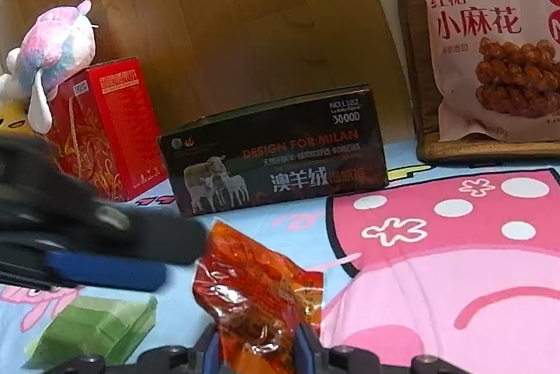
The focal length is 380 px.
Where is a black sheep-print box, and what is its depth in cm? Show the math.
Location: (273, 164)
Endpoints: (263, 104), (281, 203)
Span in pixels = sqrt((281 - 263)^2 + (203 - 104)^2) = 101 px
Real span ≈ 8.8 cm
Depth = focal length * real span / span in pixels = 380 * 8.8 / 101 = 33.1 cm
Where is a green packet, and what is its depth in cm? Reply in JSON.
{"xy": [95, 332], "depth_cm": 19.5}
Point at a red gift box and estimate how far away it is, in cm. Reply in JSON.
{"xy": [108, 129], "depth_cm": 47.1}
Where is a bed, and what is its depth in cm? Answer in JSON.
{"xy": [496, 272], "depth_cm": 17.1}
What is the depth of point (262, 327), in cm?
12.6
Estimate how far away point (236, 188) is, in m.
0.346
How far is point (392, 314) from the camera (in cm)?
17.1
